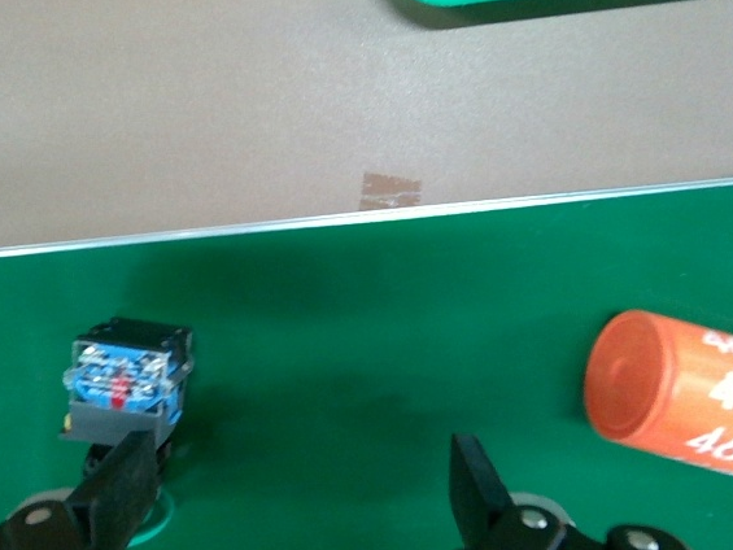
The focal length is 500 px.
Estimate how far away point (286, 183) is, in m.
0.253
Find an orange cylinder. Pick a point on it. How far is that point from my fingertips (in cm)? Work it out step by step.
Where the fingertips would meet: pixel (307, 446), depth ≈ 16.4 cm
Orange cylinder: pixel (667, 379), depth ≈ 15.7 cm
Forward = object depth - fingertip depth = 15.7 - 16.4 = -0.7 cm
Right of the fingertips ≈ 11.4 cm
Down from the fingertips ≈ -2.3 cm
Straight-line distance = √(forward² + right² + down²) = √((-0.7)² + 11.4² + (-2.3)²) = 11.7 cm
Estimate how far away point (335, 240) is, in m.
0.185
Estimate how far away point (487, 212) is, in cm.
18.0
